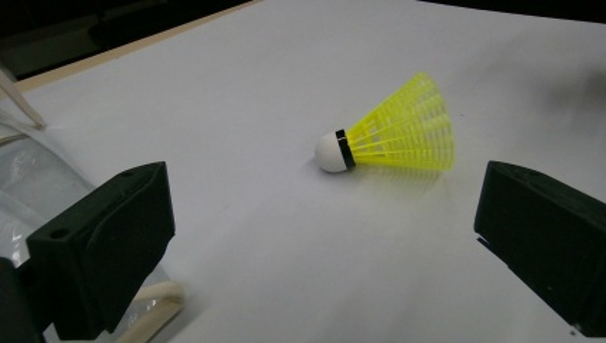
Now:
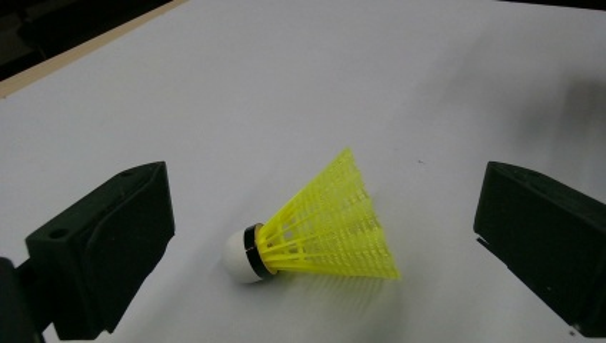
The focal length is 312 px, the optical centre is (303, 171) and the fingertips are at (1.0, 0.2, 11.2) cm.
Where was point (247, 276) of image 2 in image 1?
[337, 166]
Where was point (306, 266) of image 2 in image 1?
[384, 160]
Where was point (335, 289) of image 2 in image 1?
[398, 183]
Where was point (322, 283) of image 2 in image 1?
[388, 178]
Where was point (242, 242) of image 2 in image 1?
[335, 137]
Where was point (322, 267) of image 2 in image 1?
[396, 161]
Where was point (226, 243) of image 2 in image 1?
[321, 138]
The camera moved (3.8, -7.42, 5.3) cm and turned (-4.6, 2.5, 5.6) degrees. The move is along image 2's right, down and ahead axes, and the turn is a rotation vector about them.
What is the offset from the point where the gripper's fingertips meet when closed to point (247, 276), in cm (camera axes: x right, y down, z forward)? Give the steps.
Same point in image 1: (337, 166)
Lens distortion: small
Corrected for the turn = (337, 166) rotated by (4.6, -2.5, -5.6) degrees = (322, 138)
Disparity in y = 138 - 276 = -138 px
Pixels from centre = 138 - 171 = -33 px
Depth = (focal length × move down - pixels from centre × move ahead) / disparity = (312 × (-7.42) - (-33) × 5.3) / (-138) = (-2315.04 - (-174.9)) / (-138) = -2140.14 / (-138) = 15.5 cm
Right of the camera = (x - centre x) × depth / focal length = (247 - 303) × 15.5 / 312 = -2.8 cm
Down from the camera = (y - centre y) × depth / focal length = (276 - 171) × 15.5 / 312 = 5.2 cm
From the fingertips = (right, down, depth) - fingertips = (-2.8, 5.2, 15.5) - (1.0, 0.2, 11.2) = (-3.8, 5.0, 4.3) cm
Is that point where the fingertips would close? no
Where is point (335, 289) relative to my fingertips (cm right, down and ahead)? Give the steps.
Same point in image 1: (398, 183)
Lens distortion: small
Corrected for the turn = (398, 183) rotated by (4.6, -2.5, -5.6) degrees = (383, 149)
Disparity in y = 149 - 289 = -140 px
Pixels from centre = 149 - 171 = -22 px
Depth = (focal length × move down - pixels from centre × move ahead) / disparity = (312 × (-7.42) - (-22) × 5.3) / (-140) = (-2315.04 - (-116.6)) / (-140) = -2198.44 / (-140) = 15.7 cm
Right of the camera = (x - centre x) × depth / focal length = (335 - 303) × 15.7 / 312 = 1.6 cm
Down from the camera = (y - centre y) × depth / focal length = (289 - 171) × 15.7 / 312 = 5.9 cm
From the fingertips = (right, down, depth) - fingertips = (1.6, 5.9, 15.7) - (1.0, 0.2, 11.2) = (0.6, 5.7, 4.5) cm
Is that point where the fingertips would close? no
